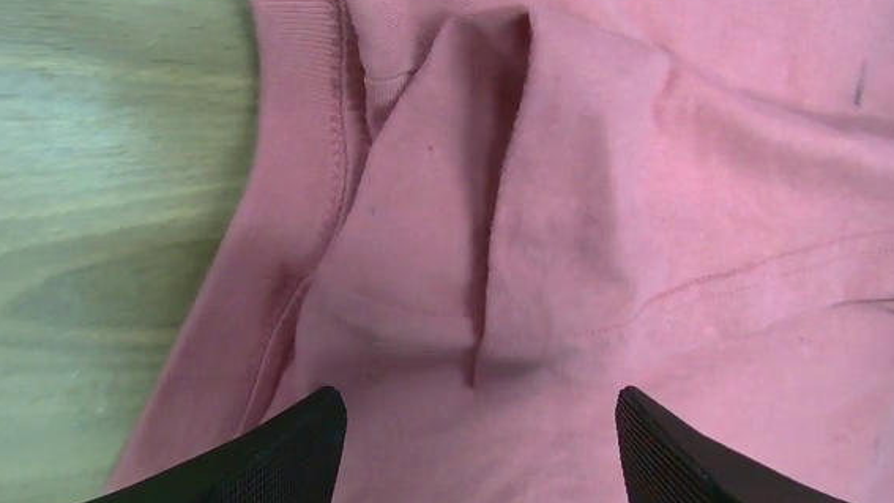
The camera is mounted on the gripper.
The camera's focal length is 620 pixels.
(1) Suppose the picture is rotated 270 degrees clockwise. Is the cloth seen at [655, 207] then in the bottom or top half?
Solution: top
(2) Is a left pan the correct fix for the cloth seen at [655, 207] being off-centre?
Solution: no
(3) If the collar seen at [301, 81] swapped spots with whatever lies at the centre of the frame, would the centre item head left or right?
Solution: left
